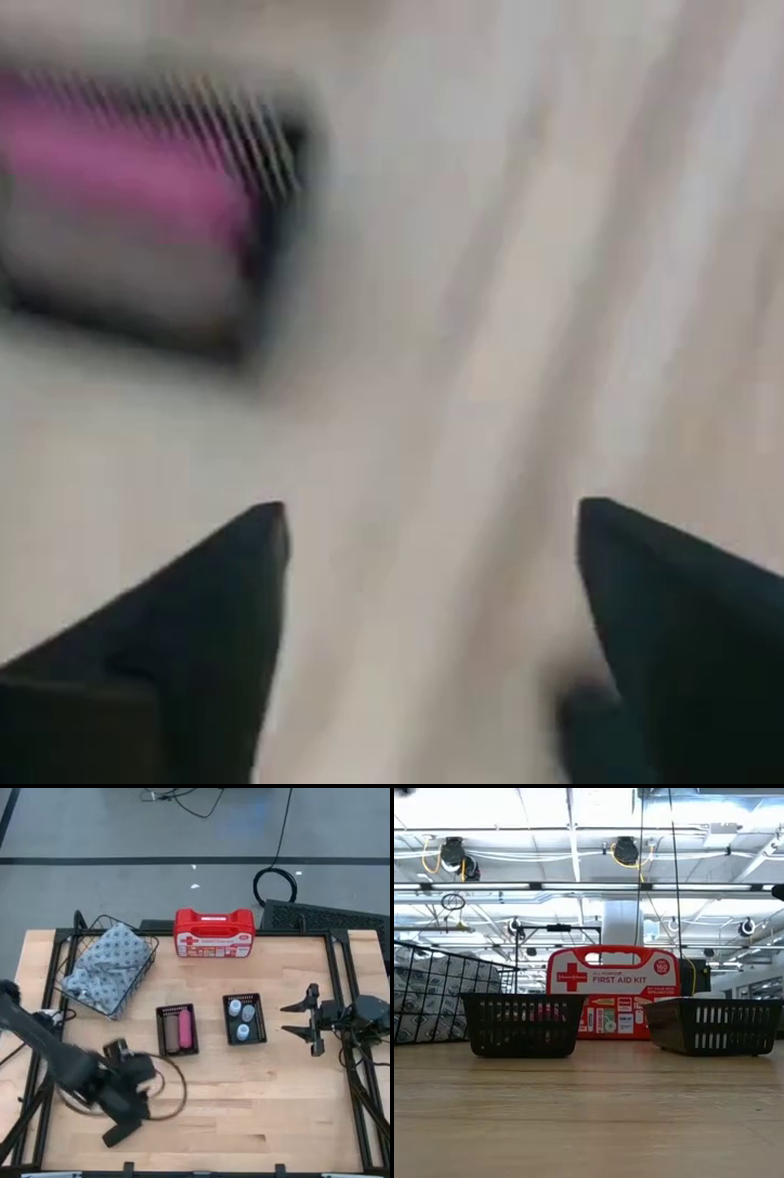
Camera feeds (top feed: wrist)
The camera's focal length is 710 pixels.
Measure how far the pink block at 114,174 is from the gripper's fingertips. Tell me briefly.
Something like 245mm.
